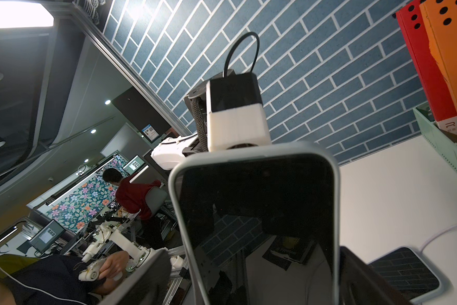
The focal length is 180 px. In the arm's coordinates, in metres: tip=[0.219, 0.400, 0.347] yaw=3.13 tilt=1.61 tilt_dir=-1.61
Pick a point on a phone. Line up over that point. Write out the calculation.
Phone: pixel (405, 270)
Where the gripper would land: below the picture
Gap right in the picture ~ 0.096 m
Gap up in the picture ~ 0.133 m
Picture right, in the arm's axes = (cos(yaw), sin(yaw)) = (cos(3.13), sin(3.13)) = (-1.000, 0.012)
Picture up, in the arm's axes = (-sin(yaw), cos(yaw)) = (-0.012, -1.000)
Move = gap right * picture right + gap up * picture up = 0.096 * (-1.000, 0.012) + 0.133 * (-0.012, -1.000) = (-0.098, -0.132) m
New position = tip + move = (0.219, 0.400) + (-0.098, -0.132) = (0.121, 0.268) m
Distance to move = sqrt((-0.098)**2 + (-0.132)**2) = 0.164 m
Lined up before moving (within 0.02 m)? 0.164 >= 0.02, so no
